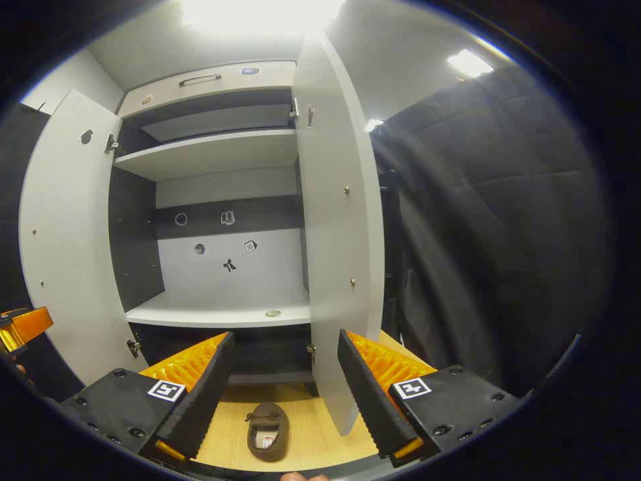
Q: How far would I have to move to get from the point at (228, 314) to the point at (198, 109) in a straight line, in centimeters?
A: It comes to 62.6 centimeters.
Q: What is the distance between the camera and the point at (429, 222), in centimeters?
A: It's 95.5 centimeters away.
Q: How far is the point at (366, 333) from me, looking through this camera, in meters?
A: The point at (366, 333) sits about 0.169 meters away.
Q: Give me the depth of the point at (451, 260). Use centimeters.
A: It's roughly 82.7 centimeters from the lens.
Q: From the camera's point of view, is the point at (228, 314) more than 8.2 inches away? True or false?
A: true
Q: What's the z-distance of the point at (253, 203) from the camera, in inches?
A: Maybe 26.4 inches.
